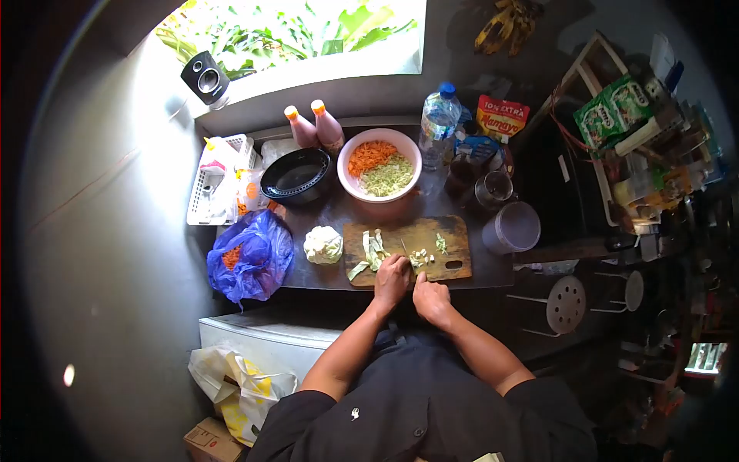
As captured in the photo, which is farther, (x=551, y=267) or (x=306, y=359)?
(x=551, y=267)

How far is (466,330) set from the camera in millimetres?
416

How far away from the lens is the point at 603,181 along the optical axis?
0.391 metres

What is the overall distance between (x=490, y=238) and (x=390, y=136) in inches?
16.48

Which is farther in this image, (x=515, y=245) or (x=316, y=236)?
(x=316, y=236)

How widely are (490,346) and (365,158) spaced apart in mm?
583

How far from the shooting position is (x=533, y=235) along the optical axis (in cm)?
50.5

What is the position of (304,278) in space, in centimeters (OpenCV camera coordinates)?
(-23.4, 13.2, 65.8)

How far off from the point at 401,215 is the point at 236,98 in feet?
2.110

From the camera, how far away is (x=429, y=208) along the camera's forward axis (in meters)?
0.682

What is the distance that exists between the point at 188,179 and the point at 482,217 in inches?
38.14

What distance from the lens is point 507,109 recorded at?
1.587 ft

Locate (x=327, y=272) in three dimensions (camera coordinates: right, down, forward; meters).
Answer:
(-0.162, 0.109, 0.657)

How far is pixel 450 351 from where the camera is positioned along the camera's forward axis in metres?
0.443

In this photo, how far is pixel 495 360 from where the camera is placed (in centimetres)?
36.3

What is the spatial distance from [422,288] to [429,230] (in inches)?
7.12

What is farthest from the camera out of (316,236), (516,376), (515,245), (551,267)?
(551,267)

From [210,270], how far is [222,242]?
0.306 ft

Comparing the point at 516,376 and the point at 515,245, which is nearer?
the point at 516,376

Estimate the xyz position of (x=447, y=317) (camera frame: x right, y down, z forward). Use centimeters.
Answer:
(13.2, 17.4, 45.6)

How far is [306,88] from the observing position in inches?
21.52

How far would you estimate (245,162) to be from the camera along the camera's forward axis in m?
0.622

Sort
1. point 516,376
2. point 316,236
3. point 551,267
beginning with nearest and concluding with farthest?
1. point 516,376
2. point 316,236
3. point 551,267
